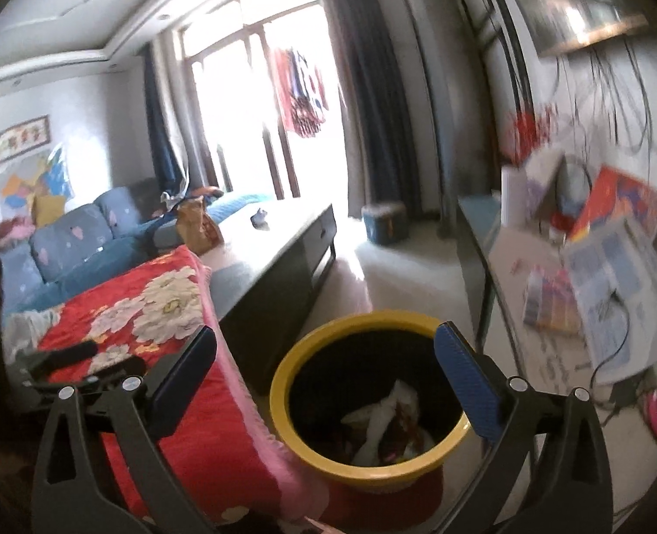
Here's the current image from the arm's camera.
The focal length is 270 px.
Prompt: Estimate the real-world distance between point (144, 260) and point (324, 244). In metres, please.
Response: 1.614

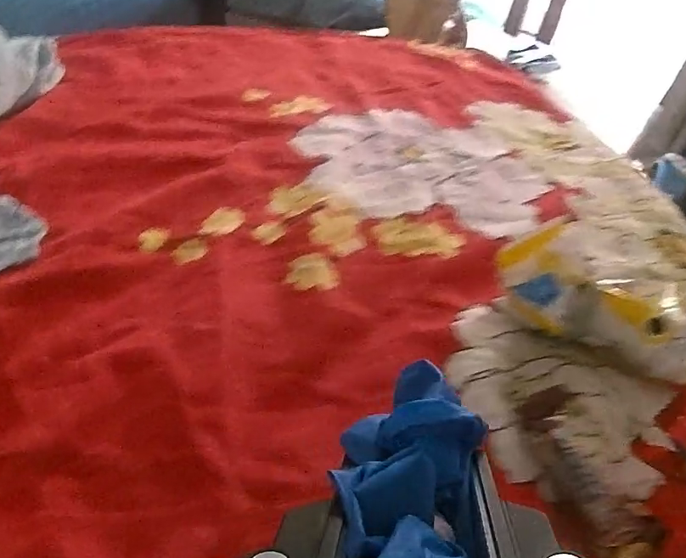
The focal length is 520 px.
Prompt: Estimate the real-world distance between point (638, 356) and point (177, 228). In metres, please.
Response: 0.217

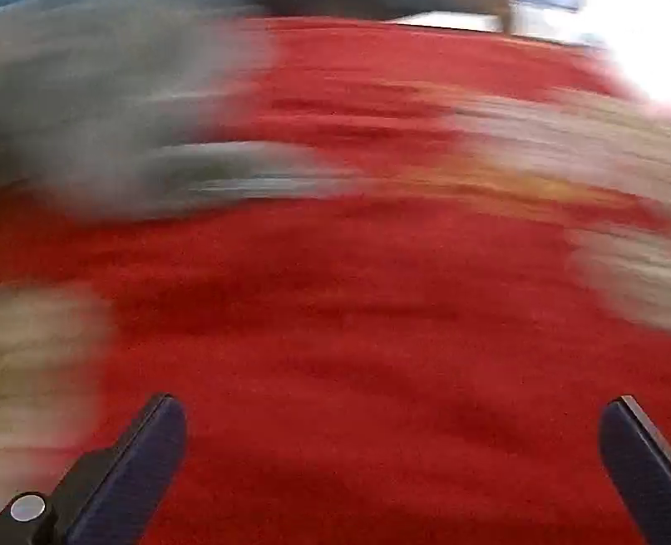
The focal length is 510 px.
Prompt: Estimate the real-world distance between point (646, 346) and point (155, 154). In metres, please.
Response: 0.313

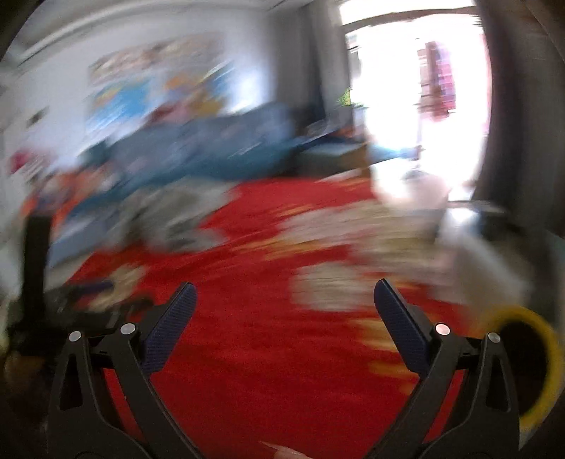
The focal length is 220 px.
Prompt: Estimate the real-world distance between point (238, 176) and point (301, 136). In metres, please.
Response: 1.370

